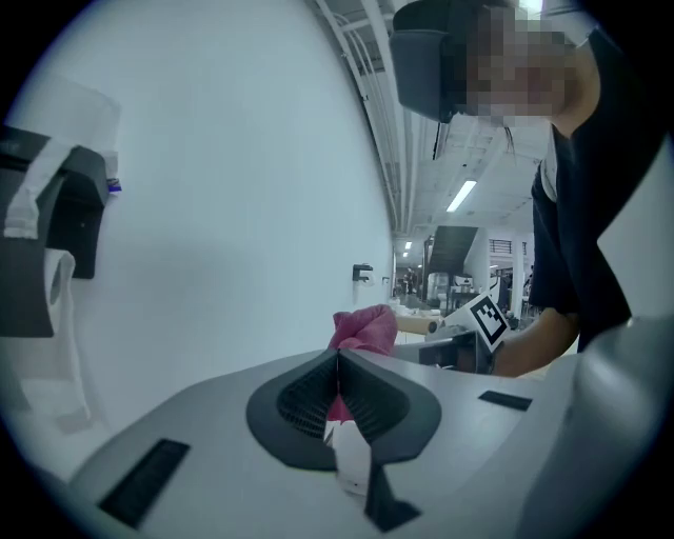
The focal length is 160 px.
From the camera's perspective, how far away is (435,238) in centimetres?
448.2

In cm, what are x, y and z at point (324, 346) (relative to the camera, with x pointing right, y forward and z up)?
(-4.5, 63.3, -32.3)

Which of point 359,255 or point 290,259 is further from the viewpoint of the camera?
point 359,255

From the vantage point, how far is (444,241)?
434.9 cm

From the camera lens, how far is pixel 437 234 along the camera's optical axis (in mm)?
4373

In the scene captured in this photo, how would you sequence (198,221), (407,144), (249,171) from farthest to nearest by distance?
(407,144) → (249,171) → (198,221)

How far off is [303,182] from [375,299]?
165.9cm

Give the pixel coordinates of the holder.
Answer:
(58, 238)

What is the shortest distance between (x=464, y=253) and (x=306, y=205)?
5.49m

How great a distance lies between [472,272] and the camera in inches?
150.74

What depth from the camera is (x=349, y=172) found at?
0.84 m

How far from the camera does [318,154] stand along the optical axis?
512 millimetres

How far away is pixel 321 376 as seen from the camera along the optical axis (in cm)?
8.6

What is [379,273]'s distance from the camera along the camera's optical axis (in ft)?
6.96

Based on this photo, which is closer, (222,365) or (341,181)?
(222,365)

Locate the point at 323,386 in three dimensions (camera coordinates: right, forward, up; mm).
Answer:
(-7, 88, -74)

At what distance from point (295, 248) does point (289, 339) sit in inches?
9.99

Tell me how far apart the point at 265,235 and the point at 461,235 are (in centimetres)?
545.5
